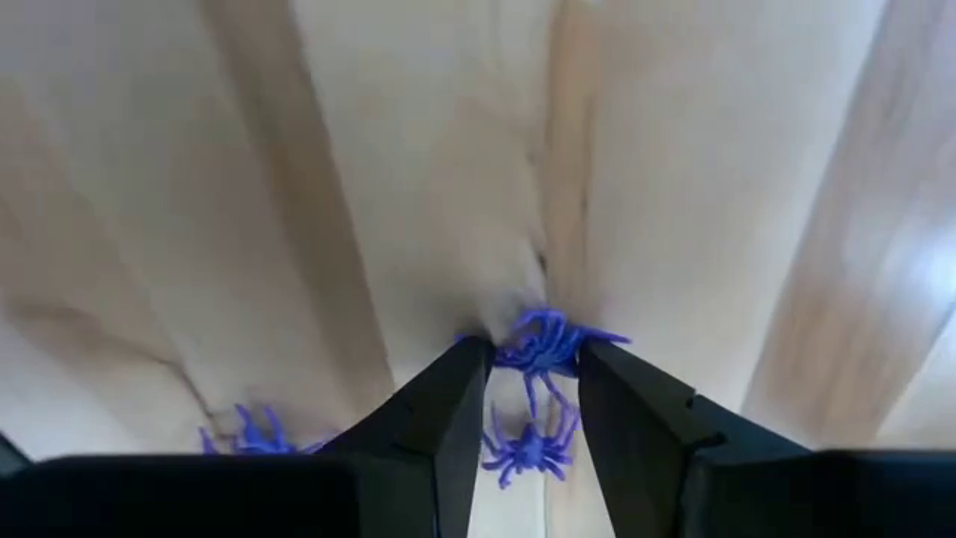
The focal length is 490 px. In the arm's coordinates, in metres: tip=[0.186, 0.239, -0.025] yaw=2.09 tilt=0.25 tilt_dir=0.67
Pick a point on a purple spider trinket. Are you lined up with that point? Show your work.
Purple spider trinket: at (254, 443)
Going straight down, the gripper lands at: (532, 352)
Offset right in the picture: about -0.070 m
Offset up in the picture: about -0.030 m
Picture right, in the arm's axes = (cos(yaw), sin(yaw)) = (cos(2.09), sin(2.09)) = (-0.496, 0.868)
Picture up, in the arm's axes = (-sin(yaw), cos(yaw)) = (-0.868, -0.496)
Move = offset right * picture right + offset up * picture up = -0.070 * (-0.496, 0.868) + (-0.030) * (-0.868, -0.496) = (0.061, -0.046) m
Target = tip + move = (0.186, 0.239) + (0.061, -0.046) = (0.247, 0.193) m
Distance to move = sqrt(0.061^2 + (-0.046)^2) = 0.076 m
Lined up (within 0.02 m)? 0.076 >= 0.02, so no
